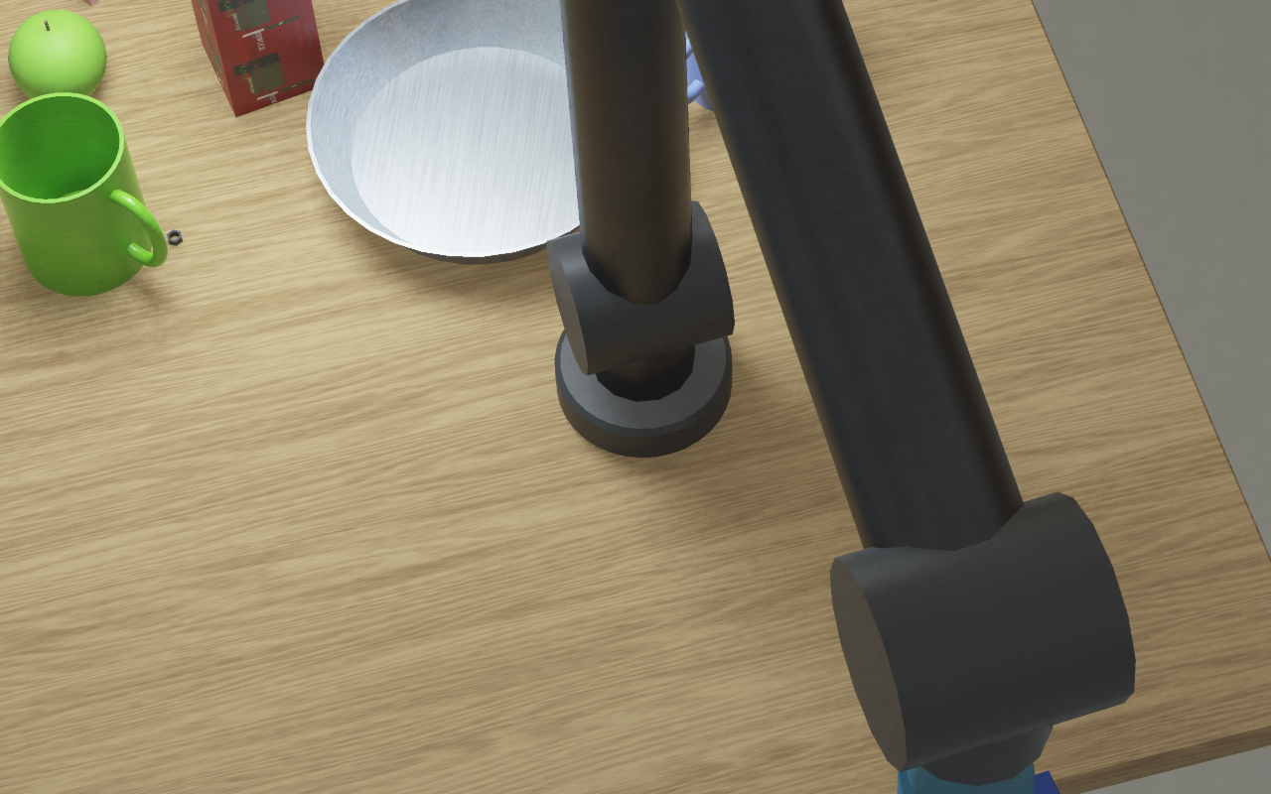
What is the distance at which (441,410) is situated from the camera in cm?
188.3

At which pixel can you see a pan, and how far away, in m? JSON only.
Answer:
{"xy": [450, 128], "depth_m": 2.001}

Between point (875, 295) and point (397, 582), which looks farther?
point (397, 582)

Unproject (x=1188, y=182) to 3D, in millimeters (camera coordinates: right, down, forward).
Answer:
(613, -239, 3102)

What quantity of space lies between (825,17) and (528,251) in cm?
74.9

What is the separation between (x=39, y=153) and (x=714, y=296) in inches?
19.89

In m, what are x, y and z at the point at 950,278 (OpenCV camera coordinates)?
(0.217, -0.082, 1.928)

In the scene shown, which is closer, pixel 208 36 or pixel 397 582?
pixel 397 582

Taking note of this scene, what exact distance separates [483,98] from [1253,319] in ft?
4.15

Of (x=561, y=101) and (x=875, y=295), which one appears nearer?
(x=875, y=295)

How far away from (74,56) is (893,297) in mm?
992

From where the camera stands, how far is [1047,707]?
1116mm

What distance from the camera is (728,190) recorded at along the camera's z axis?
1.97 meters

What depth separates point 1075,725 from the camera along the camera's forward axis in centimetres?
175.1

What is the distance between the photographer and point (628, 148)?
5.293 ft

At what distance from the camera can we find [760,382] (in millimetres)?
1888

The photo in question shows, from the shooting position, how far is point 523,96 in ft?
6.61

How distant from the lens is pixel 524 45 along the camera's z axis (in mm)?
2034
